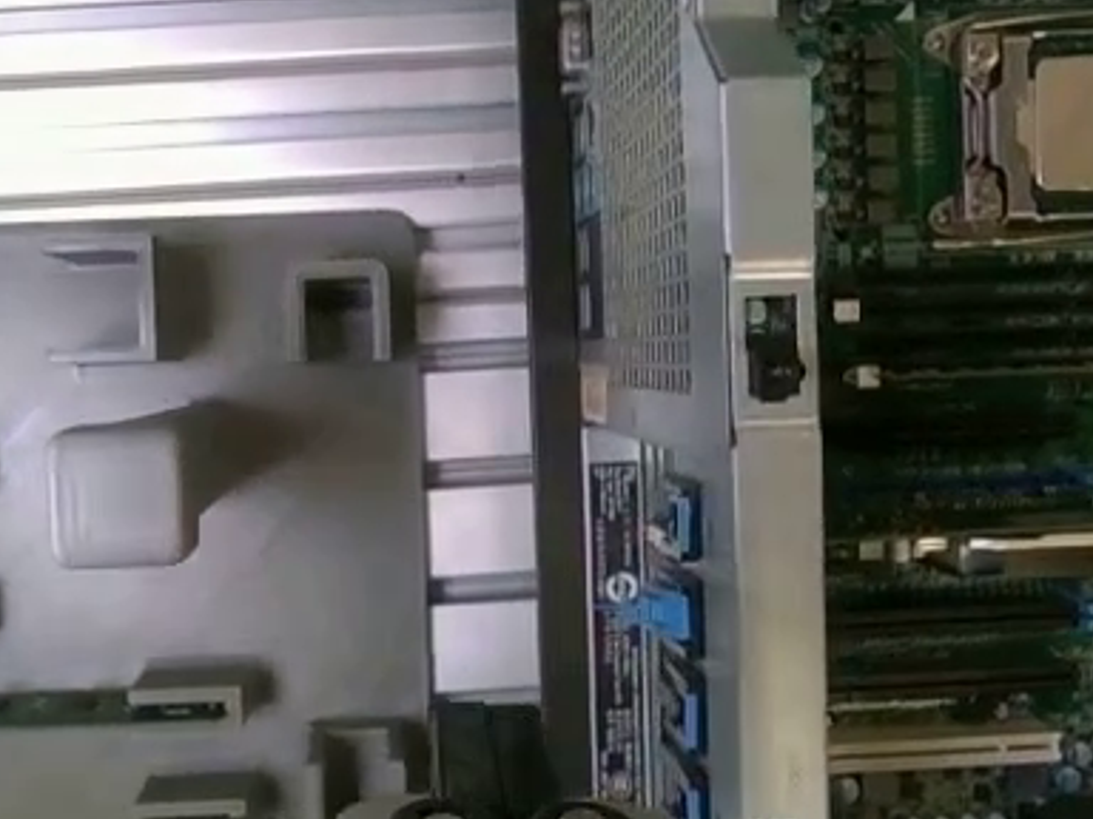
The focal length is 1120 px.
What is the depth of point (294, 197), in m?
0.373
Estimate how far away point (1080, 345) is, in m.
0.359
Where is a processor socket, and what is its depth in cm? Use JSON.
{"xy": [1083, 103], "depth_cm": 35.1}
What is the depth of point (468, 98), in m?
0.374
